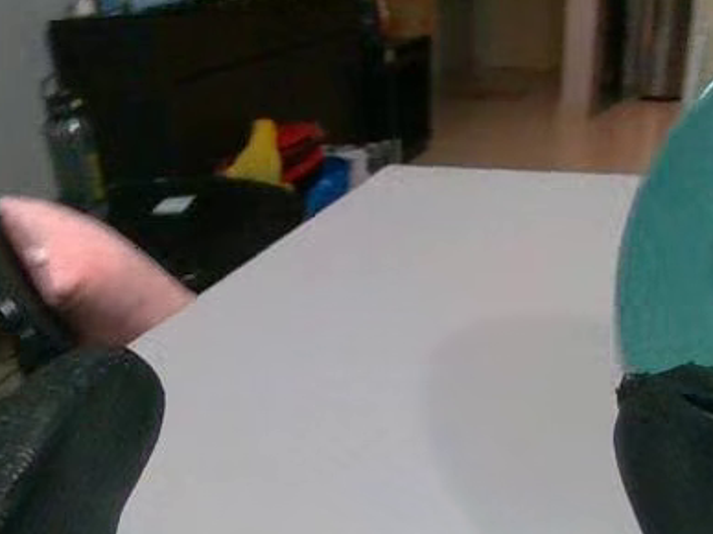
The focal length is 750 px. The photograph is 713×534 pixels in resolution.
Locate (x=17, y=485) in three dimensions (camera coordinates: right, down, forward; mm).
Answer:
(-30, 19, 63)

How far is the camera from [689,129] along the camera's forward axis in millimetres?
223

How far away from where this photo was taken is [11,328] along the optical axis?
706 millimetres

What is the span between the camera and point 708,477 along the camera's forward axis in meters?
0.08

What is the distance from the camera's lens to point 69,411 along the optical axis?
74mm

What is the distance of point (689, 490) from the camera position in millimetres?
83

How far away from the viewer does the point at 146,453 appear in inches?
3.86

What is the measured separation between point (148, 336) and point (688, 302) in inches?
14.80

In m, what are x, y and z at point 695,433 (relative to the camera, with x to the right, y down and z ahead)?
(0.037, 0.018, 0.082)

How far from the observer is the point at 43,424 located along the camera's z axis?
71mm

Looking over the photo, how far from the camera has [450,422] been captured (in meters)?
0.38

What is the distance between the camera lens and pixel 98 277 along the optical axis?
0.81 m

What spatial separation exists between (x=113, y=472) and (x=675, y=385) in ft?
0.22

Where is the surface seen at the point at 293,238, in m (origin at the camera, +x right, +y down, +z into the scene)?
(-0.055, -0.023, 0.671)
